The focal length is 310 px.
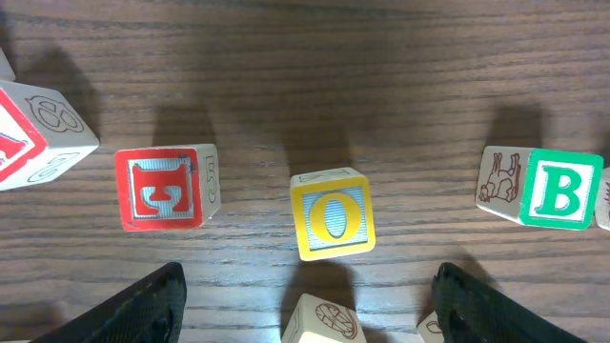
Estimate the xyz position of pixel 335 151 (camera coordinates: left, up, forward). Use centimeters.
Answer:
(-1.3, 1.0, 14.3)

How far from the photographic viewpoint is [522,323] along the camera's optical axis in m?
0.058

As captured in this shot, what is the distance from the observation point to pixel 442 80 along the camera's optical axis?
14.1cm

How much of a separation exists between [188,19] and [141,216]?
0.279ft

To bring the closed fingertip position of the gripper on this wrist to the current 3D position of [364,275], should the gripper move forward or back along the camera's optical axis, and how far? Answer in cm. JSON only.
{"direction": "forward", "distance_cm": 5.5}

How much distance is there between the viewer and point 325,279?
5.88 inches

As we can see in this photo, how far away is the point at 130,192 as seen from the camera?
4.36 inches

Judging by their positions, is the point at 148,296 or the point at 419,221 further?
the point at 419,221

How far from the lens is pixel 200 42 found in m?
0.134

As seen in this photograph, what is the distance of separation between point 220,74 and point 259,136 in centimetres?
3.2

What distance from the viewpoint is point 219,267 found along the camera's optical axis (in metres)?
0.147

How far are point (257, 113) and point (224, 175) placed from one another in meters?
0.032

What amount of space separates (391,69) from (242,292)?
12.5 centimetres

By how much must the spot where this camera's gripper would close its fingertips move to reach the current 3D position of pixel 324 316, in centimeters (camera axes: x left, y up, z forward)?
(-0.8, -3.0, 4.1)

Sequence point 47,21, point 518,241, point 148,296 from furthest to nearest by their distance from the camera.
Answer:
point 518,241
point 47,21
point 148,296

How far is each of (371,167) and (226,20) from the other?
91mm

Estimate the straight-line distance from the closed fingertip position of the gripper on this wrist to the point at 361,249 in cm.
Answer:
3.1

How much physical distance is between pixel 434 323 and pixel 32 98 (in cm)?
19.5

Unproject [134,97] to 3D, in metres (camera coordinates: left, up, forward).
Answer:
(0.076, 0.033, 0.136)

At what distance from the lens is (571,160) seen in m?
0.117

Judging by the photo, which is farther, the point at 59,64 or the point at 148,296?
the point at 59,64

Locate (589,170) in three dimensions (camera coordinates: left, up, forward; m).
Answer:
(-0.108, 0.001, 0.117)

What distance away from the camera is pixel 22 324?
145 millimetres

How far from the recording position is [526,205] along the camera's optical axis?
119 mm

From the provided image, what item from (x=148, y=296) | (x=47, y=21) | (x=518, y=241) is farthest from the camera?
(x=518, y=241)

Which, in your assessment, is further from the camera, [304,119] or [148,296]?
[304,119]

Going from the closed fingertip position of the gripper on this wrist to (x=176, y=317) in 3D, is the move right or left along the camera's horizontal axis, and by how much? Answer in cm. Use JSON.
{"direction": "left", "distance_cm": 3.9}
